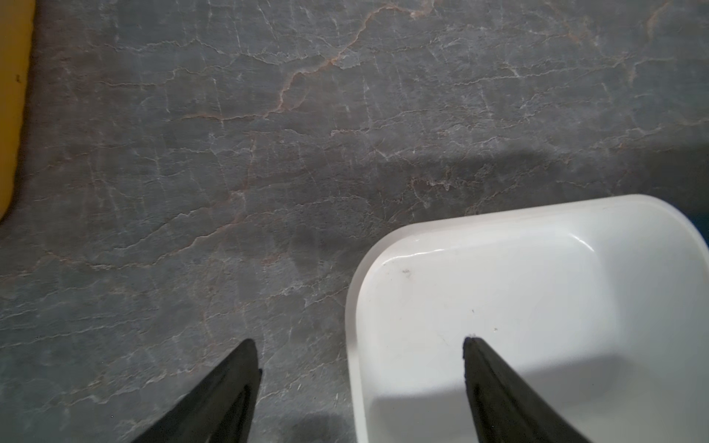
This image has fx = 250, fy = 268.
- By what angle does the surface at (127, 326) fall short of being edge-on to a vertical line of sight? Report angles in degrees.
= 90
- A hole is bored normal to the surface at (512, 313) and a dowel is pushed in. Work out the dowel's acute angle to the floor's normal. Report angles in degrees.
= 1
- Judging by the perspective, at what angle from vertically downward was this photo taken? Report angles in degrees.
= 11
